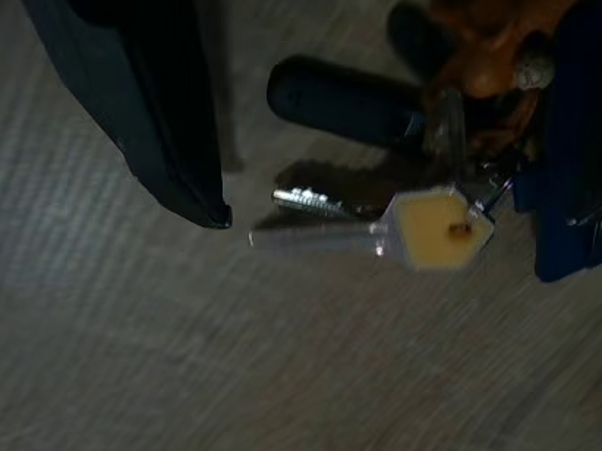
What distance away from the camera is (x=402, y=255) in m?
0.120

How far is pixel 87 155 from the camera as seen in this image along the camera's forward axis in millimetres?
115

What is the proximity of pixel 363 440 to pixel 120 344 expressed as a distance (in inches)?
3.28

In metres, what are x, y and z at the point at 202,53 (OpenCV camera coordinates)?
(-0.016, -0.029, 0.102)

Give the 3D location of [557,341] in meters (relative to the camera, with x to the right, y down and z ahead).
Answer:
(0.079, 0.036, 0.171)

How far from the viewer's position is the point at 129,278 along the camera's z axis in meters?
0.131

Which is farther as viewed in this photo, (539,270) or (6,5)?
(539,270)

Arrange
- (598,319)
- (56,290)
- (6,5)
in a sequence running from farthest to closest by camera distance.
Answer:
(598,319), (56,290), (6,5)

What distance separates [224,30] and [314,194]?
3.7 centimetres

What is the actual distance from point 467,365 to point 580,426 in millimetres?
66

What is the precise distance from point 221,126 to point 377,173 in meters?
0.035

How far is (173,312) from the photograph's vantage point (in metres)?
0.138

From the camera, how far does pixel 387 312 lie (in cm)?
15.2

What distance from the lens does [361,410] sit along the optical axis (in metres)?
0.170

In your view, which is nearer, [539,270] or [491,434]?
[539,270]

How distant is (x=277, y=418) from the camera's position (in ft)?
0.540

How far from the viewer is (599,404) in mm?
192

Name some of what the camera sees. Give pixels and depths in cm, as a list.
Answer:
- keys (385, 224): 11.9 cm
